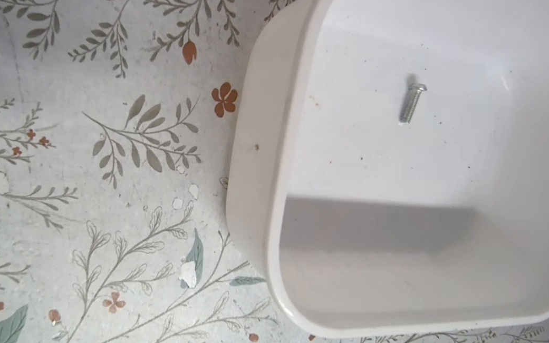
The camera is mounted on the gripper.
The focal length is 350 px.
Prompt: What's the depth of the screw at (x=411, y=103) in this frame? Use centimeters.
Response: 25.9 cm

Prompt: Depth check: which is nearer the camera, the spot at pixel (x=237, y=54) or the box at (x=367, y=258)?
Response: the spot at pixel (x=237, y=54)

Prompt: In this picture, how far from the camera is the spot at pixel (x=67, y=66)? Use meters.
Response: 0.152 m

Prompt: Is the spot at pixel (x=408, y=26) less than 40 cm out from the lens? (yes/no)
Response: yes

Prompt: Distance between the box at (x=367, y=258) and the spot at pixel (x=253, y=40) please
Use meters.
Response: 0.159 m

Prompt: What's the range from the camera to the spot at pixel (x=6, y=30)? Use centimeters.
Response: 13.6 cm

